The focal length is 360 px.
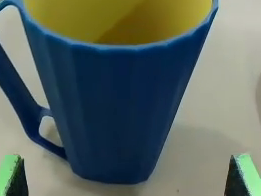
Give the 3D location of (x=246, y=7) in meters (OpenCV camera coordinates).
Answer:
(0.111, -0.085, 0.326)

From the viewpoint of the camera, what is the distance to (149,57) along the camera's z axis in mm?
116

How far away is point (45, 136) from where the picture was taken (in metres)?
0.226

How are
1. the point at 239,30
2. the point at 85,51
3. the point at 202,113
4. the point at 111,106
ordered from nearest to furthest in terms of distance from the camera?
the point at 85,51, the point at 111,106, the point at 202,113, the point at 239,30

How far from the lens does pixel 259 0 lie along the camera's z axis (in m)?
0.335

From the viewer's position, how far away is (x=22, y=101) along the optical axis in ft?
0.641

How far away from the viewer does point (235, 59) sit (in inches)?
11.03

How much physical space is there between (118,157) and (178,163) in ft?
0.189

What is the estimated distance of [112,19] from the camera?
185 millimetres

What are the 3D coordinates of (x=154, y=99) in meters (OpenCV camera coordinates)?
(0.009, 0.001, 0.139)

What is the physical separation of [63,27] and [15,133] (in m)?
0.090

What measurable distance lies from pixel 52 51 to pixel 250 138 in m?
0.162

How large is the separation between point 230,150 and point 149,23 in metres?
0.101

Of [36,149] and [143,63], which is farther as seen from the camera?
[36,149]

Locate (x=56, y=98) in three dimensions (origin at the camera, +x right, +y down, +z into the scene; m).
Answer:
(-0.030, 0.000, 0.146)

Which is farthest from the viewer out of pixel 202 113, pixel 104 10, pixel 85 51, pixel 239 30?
pixel 239 30

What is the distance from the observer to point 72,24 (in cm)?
17.7

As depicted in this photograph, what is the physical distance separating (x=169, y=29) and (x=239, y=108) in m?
0.103

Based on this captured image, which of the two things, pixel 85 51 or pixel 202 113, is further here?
pixel 202 113

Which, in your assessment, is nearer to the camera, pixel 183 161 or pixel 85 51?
pixel 85 51

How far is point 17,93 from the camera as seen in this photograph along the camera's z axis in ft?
0.622

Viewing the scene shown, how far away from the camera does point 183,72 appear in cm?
13.7

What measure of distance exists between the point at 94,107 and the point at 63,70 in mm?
21
